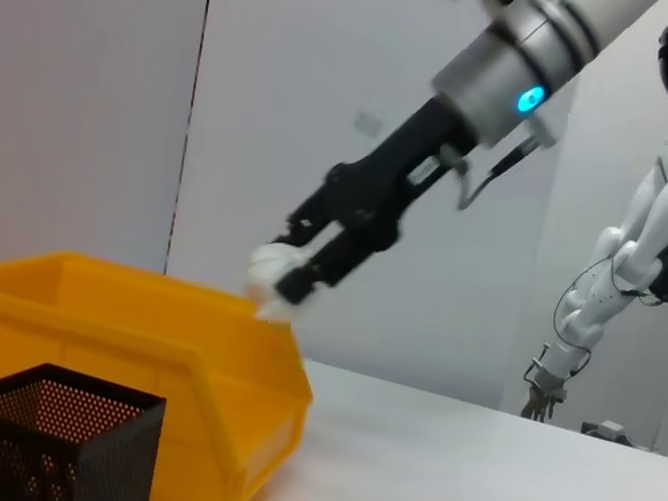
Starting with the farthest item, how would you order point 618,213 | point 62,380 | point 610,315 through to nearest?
point 618,213
point 610,315
point 62,380

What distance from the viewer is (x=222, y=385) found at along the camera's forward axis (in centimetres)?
59.0

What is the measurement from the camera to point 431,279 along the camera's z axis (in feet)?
2.891

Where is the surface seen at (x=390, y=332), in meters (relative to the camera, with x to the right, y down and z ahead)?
(0.062, 0.091, 0.899)

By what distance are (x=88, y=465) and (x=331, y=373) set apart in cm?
51.7

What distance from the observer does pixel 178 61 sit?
0.858m

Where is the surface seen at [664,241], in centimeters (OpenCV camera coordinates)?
(76.9, -2.0, 189.2)

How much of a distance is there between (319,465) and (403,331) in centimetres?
29.8

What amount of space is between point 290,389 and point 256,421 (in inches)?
1.31

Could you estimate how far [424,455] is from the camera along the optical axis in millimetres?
680

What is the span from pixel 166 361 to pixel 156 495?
0.086 metres

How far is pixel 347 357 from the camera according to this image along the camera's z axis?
3.002 feet

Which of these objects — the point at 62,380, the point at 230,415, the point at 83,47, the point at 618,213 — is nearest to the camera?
the point at 62,380

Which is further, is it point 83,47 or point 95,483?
point 83,47

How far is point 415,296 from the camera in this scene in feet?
2.913

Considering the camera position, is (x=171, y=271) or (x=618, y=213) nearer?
(x=171, y=271)

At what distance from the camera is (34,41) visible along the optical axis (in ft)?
2.066

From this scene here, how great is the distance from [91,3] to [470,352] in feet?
1.678

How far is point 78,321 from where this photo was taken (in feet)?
1.540

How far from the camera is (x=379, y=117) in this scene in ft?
2.856

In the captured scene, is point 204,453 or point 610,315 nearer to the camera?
point 204,453

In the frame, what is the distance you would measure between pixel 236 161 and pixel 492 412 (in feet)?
1.275

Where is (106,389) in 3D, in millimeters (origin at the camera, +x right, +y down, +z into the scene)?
(-114, 70, 410)
